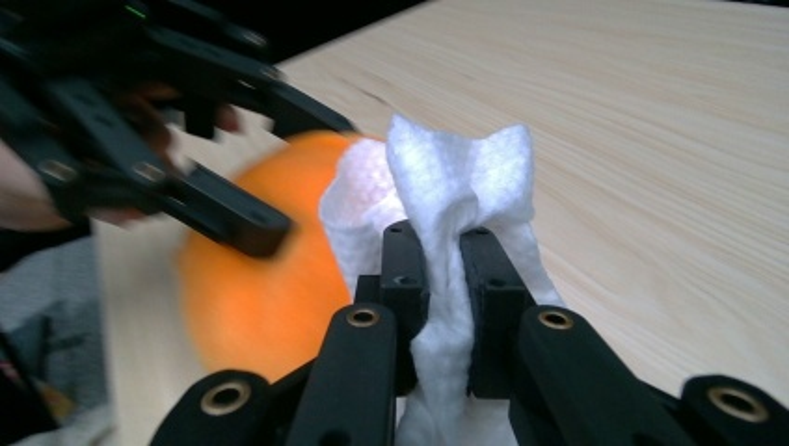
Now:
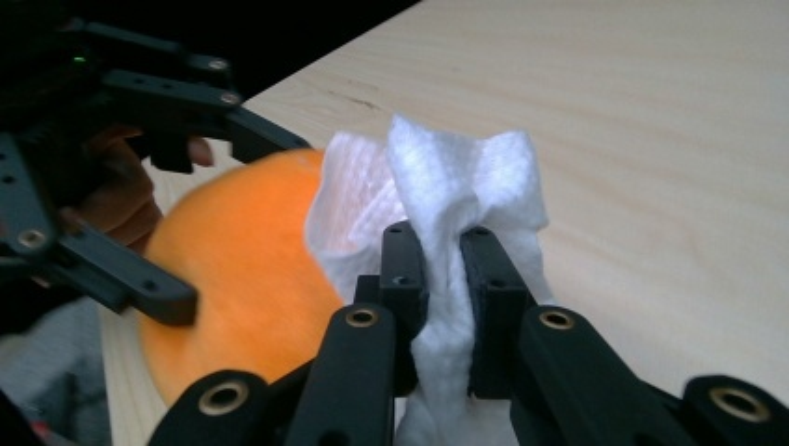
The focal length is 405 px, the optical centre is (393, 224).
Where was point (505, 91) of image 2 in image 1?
[511, 108]
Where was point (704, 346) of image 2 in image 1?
[650, 375]
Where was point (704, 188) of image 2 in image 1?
[676, 232]
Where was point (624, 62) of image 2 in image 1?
[626, 96]
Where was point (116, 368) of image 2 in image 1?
[116, 328]
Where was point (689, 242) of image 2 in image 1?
[654, 281]
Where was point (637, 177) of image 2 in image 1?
[619, 213]
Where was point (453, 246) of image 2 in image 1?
moved
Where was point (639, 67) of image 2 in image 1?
[639, 104]
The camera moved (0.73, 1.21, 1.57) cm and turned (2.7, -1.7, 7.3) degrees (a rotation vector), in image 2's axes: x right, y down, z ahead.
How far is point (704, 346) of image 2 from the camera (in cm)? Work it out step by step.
Match in image 1: (650, 375)
Lens distortion: small
With the camera's turn undone = (650, 375) rotated by (-2.7, 1.7, -7.3) degrees = (691, 364)
Parallax in y = 364 - 346 = 18 px
Pixels from centre = 364 - 224 = 140 px
Depth = (focal length * move down - pixels from centre * move ahead) / parallax = (405 * 1.21 - 140 * 1.57) / 18 = (490.05 - 219.8) / 18 = 270.25 / 18 = 15.0 cm
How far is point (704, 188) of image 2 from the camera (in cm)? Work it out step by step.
Match in image 1: (676, 232)
Lens distortion: small
With the camera's turn undone = (676, 232) rotated by (-2.7, 1.7, -7.3) degrees = (694, 214)
Parallax in y = 214 - 188 = 26 px
Pixels from centre = 214 - 224 = -10 px
Depth = (focal length * move down - pixels from centre * move ahead) / parallax = (405 * 1.21 - (-10) * 1.57) / 26 = (490.05 - (-15.7)) / 26 = 505.75 / 26 = 19.5 cm
